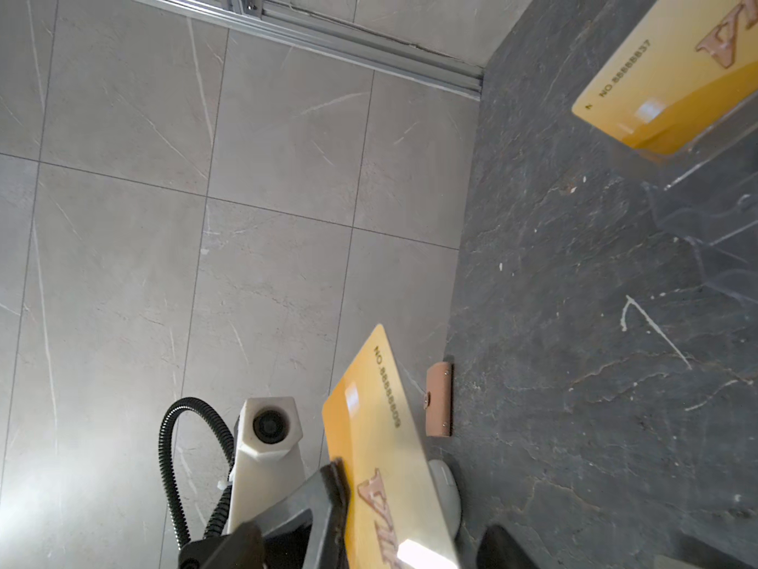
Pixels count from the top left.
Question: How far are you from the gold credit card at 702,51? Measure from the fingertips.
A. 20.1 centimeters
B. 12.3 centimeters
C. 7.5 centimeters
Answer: A.

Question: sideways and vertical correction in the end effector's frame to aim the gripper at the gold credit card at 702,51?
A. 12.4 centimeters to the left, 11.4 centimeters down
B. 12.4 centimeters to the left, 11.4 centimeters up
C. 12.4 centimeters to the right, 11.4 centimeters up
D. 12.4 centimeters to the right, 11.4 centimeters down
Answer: C.

